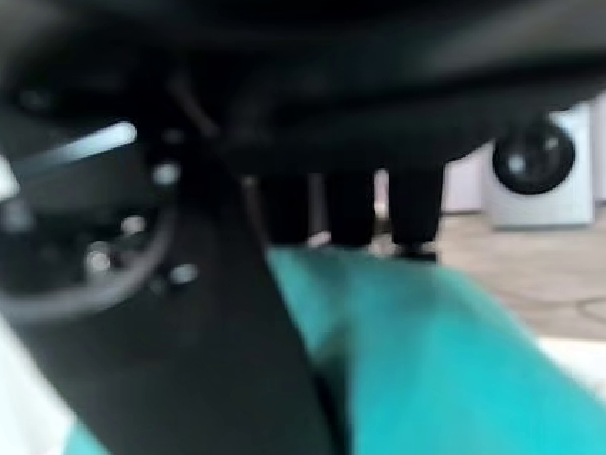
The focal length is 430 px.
So which is further, the spot at pixel column 579, row 44 or the spot at pixel column 307, row 261? Reply in plain English. -> The spot at pixel column 307, row 261 is farther.
What's the camera depth reading for the spot at pixel column 109, row 324? Give it in millimeters. Reply in plain English. -> Estimated at 53 mm.
depth from camera for the spot at pixel column 394, row 281
Give it in millimeters. Reply in plain English. -> Approximately 103 mm.
what depth is the spot at pixel column 340, row 415 at
Give it in millimeters. Reply in plain English. -> That's 85 mm.
How much distance separates the camera from the spot at pixel column 255, row 330? Give it in millimeters. Reply in plain English. -> Close to 64 mm.
the depth at the spot at pixel column 86, row 266? Give it in millimeters. Reply in plain English. -> The camera is 58 mm from the spot at pixel column 86, row 266.
Judging from the image, how far is the spot at pixel column 109, row 324 from the spot at pixel column 255, row 330? Give it in millimeters. Reply in plain English. -> Around 19 mm, point to point.
